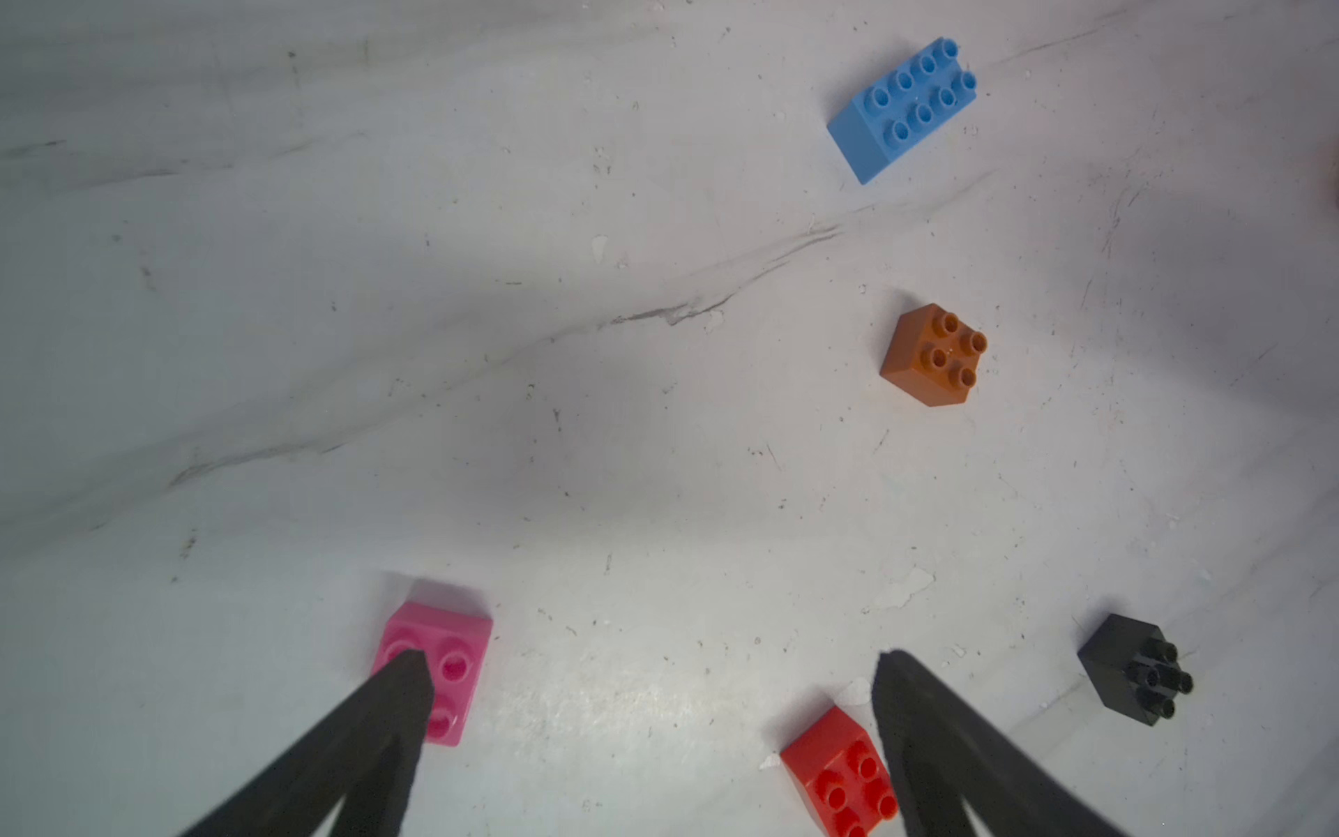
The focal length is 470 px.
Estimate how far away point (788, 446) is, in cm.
20.4
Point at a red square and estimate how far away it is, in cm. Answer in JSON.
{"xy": [841, 770], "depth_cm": 17.9}
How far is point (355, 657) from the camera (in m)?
0.159
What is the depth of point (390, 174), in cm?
17.3
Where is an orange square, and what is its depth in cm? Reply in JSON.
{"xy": [936, 355], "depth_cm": 20.4}
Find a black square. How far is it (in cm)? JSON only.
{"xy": [1133, 668], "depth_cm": 21.9}
